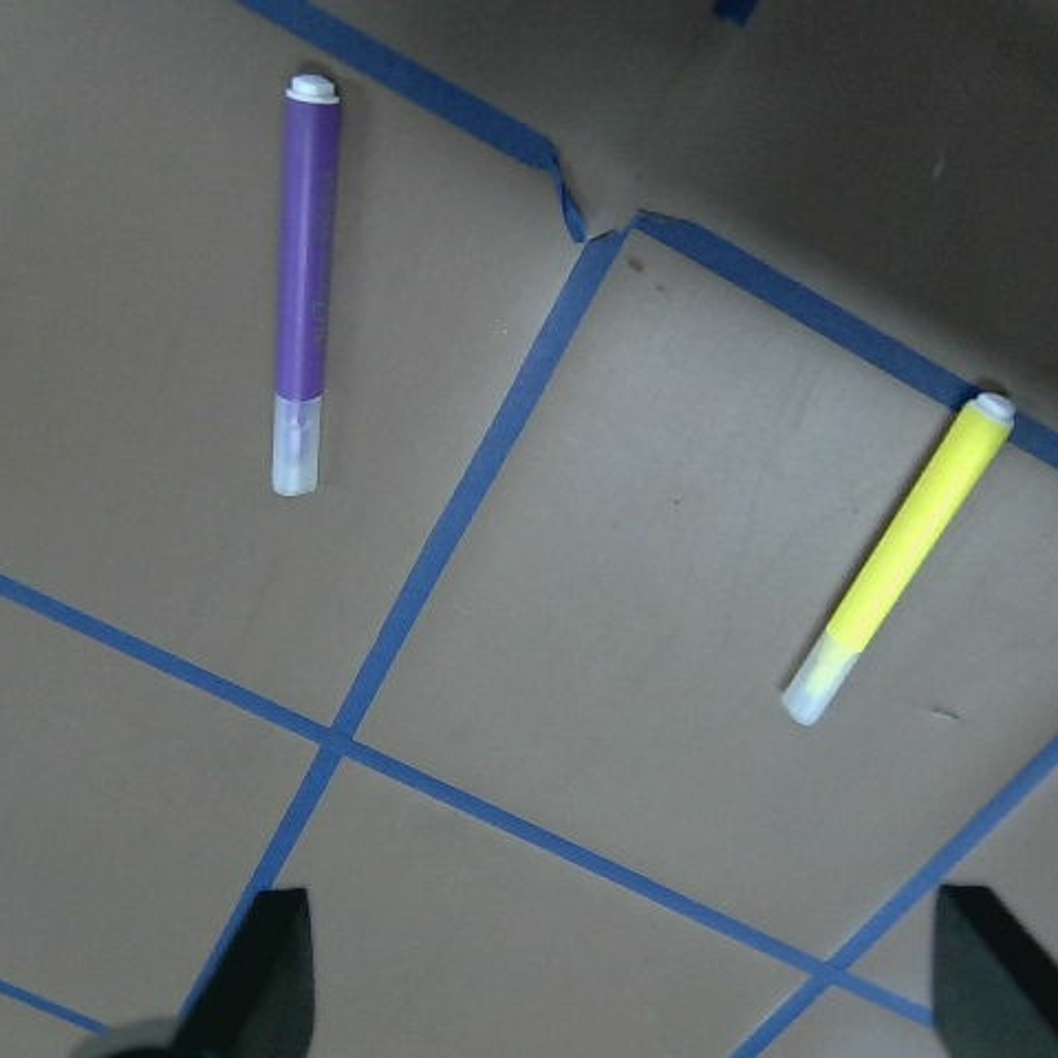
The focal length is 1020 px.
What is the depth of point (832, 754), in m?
0.36
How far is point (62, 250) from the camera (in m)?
0.29
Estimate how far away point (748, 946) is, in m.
0.42
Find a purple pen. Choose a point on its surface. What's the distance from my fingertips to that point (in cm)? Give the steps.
Where the fingertips would meet: at (626, 899), depth ≈ 16.0 cm
Purple pen: at (314, 109), depth ≈ 26.7 cm
Ahead = object depth − fingertip depth = 26.7 − 16.0 = 10.7 cm
Right of the fingertips ≈ -7.4 cm
Down from the fingertips ≈ -16.8 cm
Distance = √(ahead² + right² + down²) = √(10.7² + (-7.4)² + (-16.8)²) = 21.2 cm
